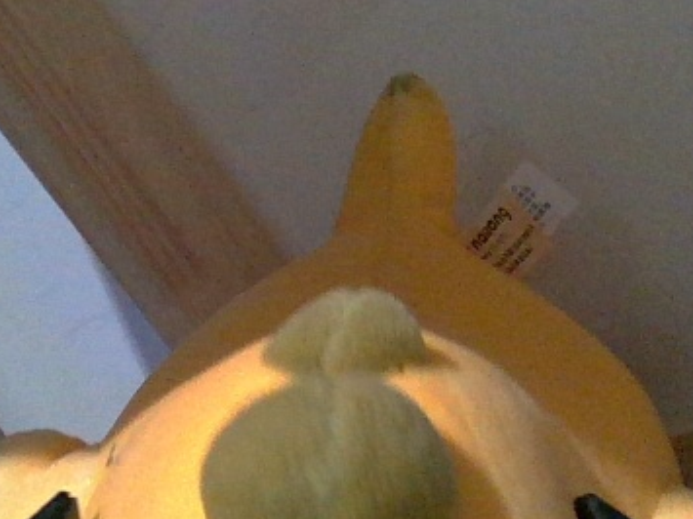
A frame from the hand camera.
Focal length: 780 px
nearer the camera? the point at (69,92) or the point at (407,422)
point at (407,422)
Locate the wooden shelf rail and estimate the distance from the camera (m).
(41,90), 0.27 metres
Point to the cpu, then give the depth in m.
not in the image
